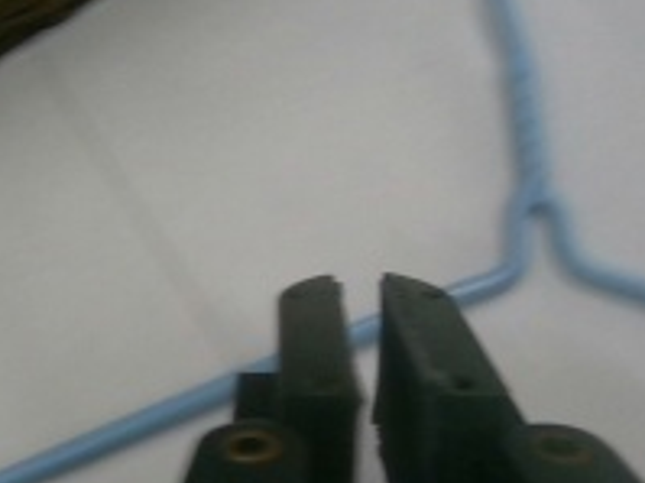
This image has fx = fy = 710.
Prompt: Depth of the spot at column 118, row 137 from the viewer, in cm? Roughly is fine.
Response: 18 centimetres.

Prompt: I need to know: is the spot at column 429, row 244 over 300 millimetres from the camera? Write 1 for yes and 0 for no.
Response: 0

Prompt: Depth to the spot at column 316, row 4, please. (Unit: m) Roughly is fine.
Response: Maybe 0.19 metres.

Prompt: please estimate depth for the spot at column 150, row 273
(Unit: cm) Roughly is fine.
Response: Roughly 16 centimetres.

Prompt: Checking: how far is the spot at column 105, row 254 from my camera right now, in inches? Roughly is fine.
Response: The spot at column 105, row 254 sits about 6 inches away.

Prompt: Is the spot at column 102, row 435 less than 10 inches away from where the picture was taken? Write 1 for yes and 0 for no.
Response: 1

